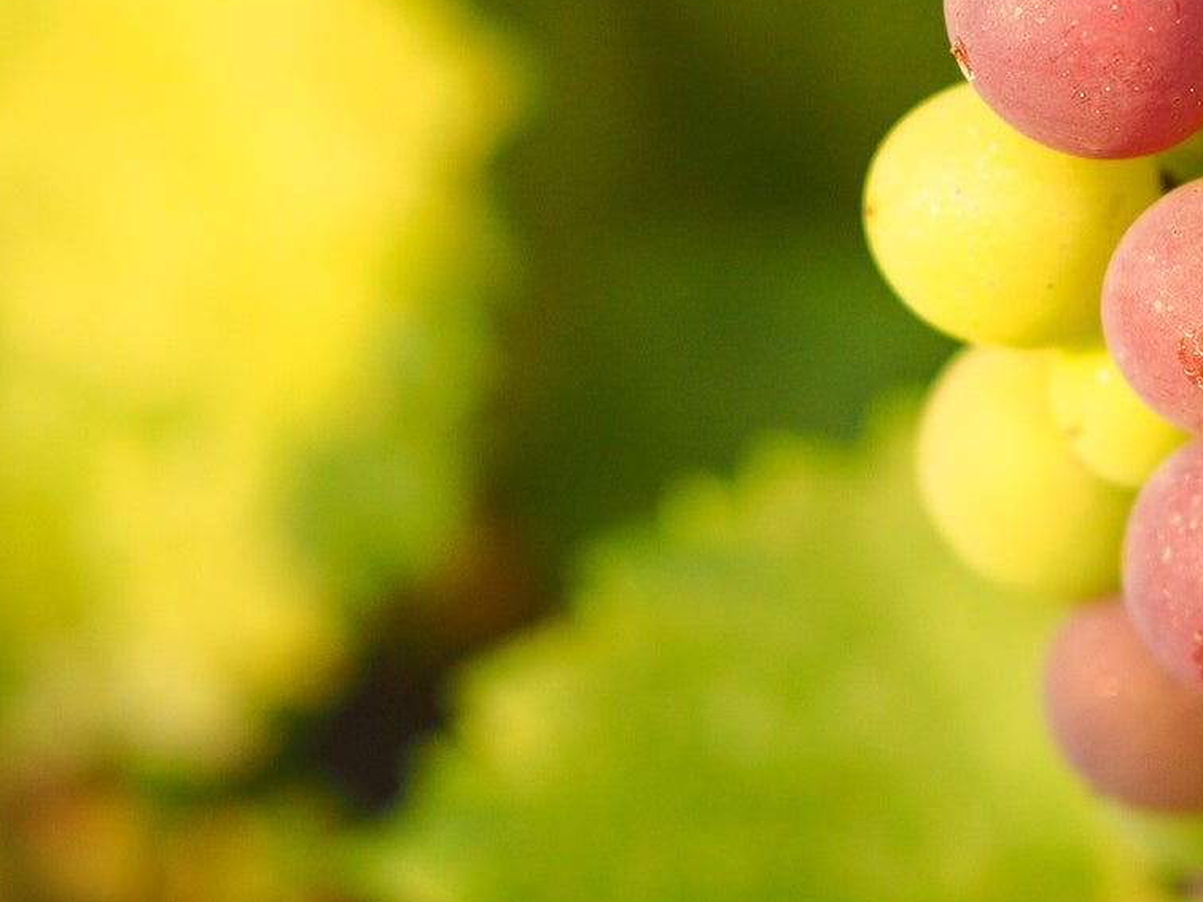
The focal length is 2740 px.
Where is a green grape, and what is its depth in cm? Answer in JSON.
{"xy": [996, 223], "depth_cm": 14.2}
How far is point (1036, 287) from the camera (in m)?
0.144
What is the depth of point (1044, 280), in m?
0.144
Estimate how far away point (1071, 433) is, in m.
0.153
